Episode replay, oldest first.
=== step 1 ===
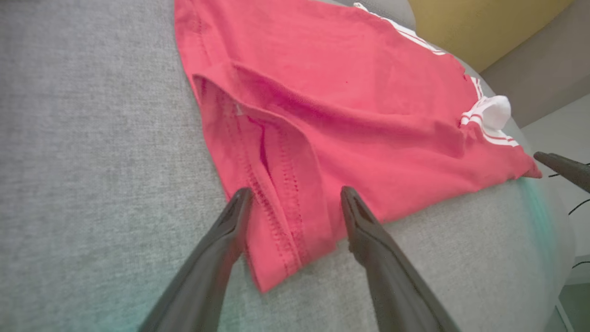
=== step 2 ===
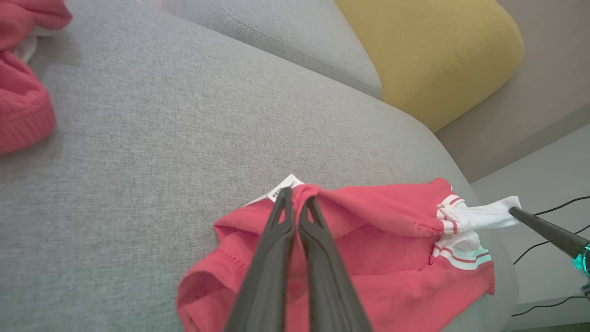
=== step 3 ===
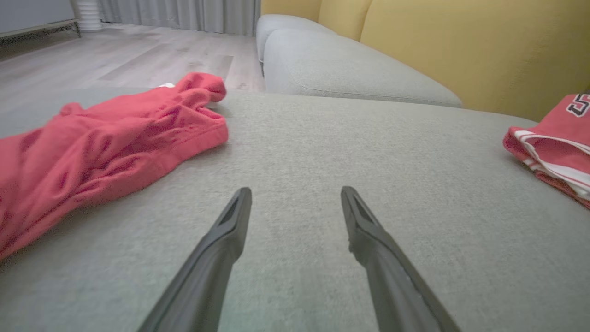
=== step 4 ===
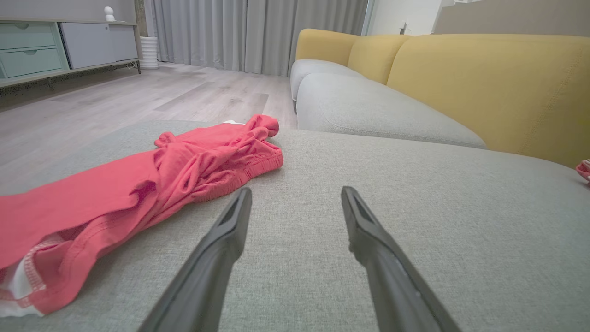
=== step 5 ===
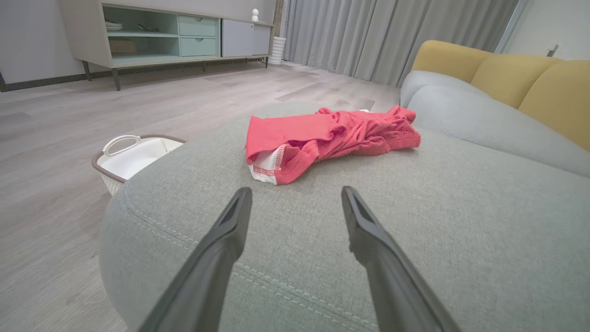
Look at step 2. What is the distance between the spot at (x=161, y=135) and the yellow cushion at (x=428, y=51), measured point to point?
Around 0.758 meters
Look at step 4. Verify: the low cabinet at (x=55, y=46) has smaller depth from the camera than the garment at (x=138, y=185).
No
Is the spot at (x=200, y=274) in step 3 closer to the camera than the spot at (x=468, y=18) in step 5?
Yes
